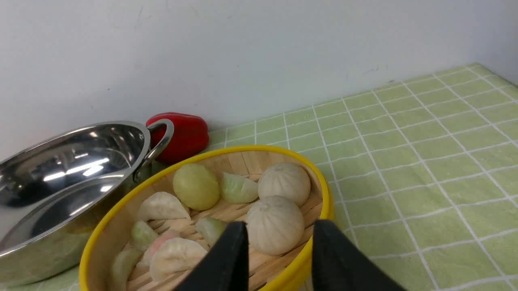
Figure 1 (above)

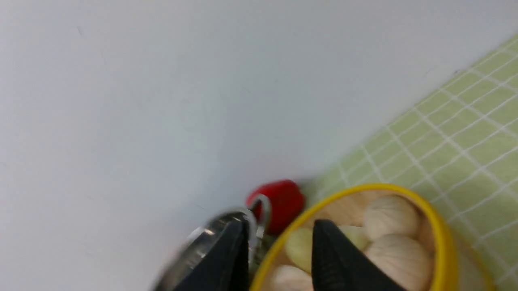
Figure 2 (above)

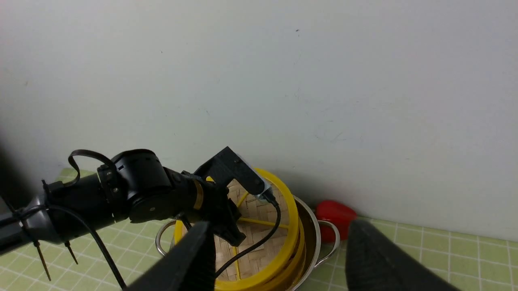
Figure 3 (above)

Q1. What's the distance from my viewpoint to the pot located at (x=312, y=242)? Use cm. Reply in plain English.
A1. It's roughly 65.9 centimetres from the lens.

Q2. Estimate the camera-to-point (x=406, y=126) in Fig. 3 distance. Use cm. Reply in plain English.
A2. It's 59.9 centimetres away.

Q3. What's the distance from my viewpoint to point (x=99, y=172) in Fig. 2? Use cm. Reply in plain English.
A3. Looks like 62.8 centimetres.

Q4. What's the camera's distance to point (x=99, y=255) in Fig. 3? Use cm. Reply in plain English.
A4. Around 81.1 centimetres.

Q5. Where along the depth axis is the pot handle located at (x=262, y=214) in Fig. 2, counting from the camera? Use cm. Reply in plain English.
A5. About 47.9 centimetres.

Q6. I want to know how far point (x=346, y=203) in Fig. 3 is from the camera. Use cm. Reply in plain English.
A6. Estimated at 76.7 centimetres.

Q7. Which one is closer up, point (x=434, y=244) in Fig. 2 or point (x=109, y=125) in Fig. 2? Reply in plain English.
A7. The closer one is point (x=434, y=244) in Fig. 2.

